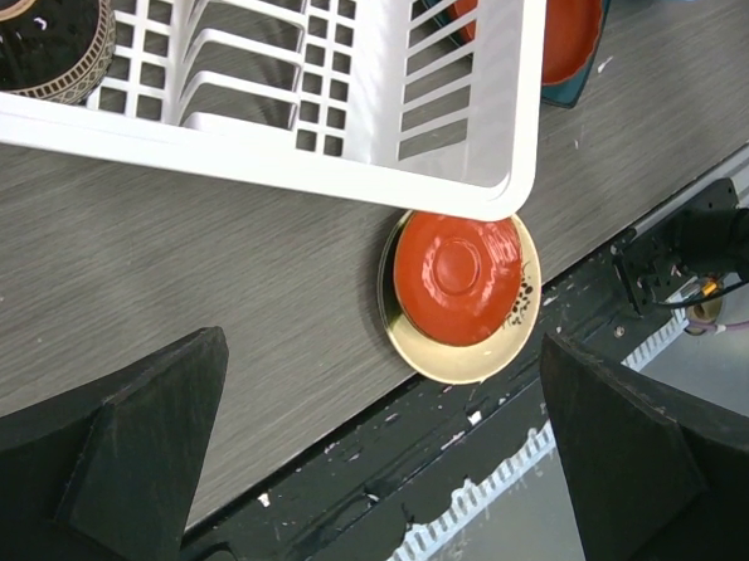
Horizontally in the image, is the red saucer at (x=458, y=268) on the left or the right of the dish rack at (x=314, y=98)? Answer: Right.
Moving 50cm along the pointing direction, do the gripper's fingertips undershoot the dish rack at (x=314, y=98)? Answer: No.
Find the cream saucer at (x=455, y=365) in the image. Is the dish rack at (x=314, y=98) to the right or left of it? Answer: Left.
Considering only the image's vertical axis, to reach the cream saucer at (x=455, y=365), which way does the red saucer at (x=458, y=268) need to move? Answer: Down.
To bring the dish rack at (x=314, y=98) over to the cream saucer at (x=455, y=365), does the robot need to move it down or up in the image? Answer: Down.
